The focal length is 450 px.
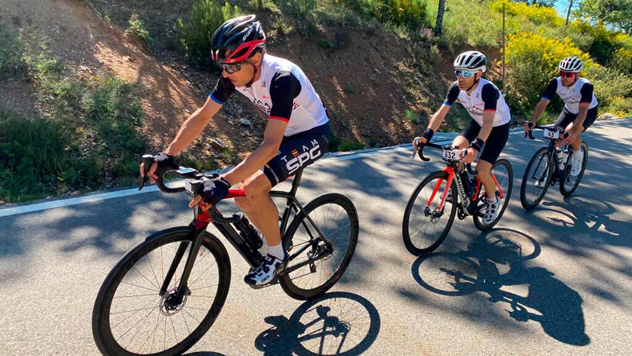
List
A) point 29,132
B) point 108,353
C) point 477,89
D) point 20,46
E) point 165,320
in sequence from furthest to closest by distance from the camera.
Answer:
point 20,46
point 29,132
point 477,89
point 165,320
point 108,353

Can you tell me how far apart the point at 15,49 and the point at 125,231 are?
4.62 m

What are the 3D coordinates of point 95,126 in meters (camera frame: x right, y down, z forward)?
(-3.23, -0.76, 6.64)

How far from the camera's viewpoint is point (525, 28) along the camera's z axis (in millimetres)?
22062

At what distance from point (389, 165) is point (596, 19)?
111 feet

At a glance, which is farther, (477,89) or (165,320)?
(477,89)

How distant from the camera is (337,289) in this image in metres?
3.88

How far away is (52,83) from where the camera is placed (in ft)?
22.6

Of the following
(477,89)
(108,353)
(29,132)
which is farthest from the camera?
(29,132)

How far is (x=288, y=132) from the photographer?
345cm

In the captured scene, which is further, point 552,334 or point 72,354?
point 552,334

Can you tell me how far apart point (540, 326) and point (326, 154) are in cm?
506

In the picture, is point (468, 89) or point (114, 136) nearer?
point (468, 89)

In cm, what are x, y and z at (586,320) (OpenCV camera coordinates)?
(217, 115, 365)

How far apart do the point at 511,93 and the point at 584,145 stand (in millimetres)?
9881

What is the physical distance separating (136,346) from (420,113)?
10985 mm

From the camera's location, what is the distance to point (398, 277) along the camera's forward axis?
13.7ft

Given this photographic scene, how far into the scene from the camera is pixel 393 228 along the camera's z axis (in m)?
5.21

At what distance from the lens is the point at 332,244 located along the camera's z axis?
146 inches

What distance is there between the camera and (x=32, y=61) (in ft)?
23.3

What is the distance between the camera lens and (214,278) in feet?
10.3

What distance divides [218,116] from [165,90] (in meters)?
1.03

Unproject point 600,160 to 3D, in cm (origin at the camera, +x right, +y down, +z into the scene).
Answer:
(566, -36, 904)
